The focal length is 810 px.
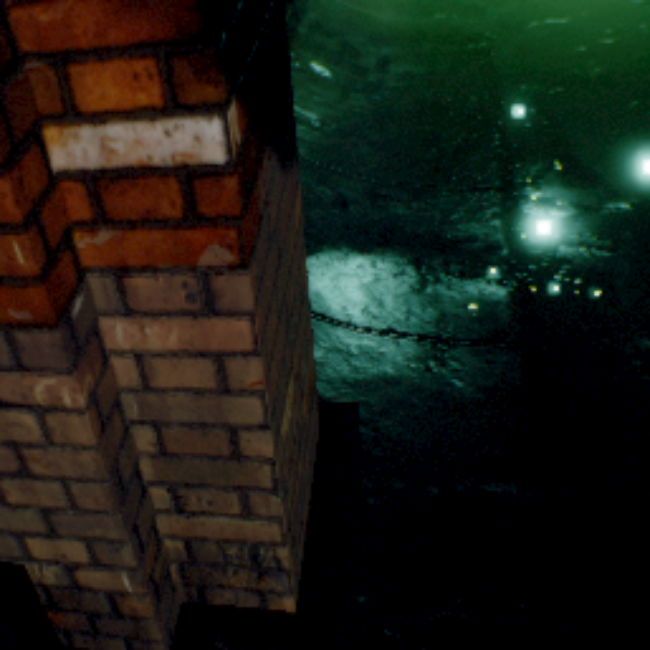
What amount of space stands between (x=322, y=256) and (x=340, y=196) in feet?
1.87

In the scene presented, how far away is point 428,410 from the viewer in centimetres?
310

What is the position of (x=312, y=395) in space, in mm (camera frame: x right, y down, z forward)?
(-46, 200, 2270)

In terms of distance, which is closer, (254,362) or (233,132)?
(233,132)

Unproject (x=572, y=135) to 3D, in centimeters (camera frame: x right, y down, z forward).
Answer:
(140, -110, 506)

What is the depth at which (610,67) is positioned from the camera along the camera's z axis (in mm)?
5768

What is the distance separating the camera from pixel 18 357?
4.25ft

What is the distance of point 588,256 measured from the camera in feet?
13.4

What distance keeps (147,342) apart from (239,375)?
0.18 m

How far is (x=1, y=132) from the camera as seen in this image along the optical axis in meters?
1.07

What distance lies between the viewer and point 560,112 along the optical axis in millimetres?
5303

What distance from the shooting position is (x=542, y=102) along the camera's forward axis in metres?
5.44

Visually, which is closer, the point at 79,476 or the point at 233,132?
the point at 233,132

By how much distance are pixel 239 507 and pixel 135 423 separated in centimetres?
31

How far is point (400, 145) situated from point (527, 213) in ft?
2.68

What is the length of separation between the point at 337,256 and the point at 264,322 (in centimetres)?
229

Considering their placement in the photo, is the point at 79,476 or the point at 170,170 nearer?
the point at 170,170

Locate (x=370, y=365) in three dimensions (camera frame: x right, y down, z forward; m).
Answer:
(0.16, 0.16, 3.25)

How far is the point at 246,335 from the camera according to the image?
1.43m

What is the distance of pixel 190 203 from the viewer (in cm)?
127

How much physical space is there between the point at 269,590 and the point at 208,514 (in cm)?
29
